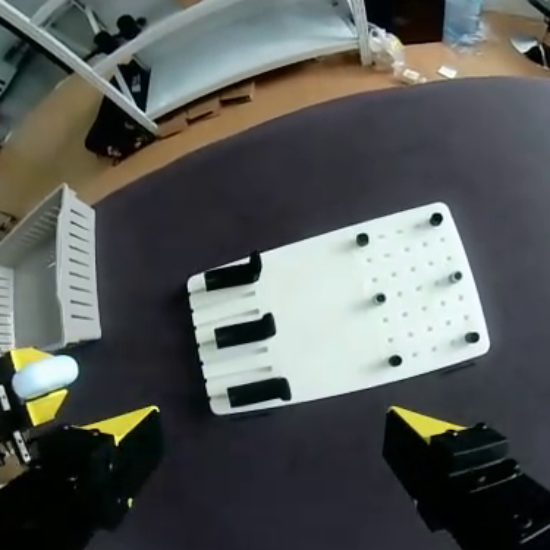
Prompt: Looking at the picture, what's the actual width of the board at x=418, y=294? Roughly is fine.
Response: 16 centimetres.

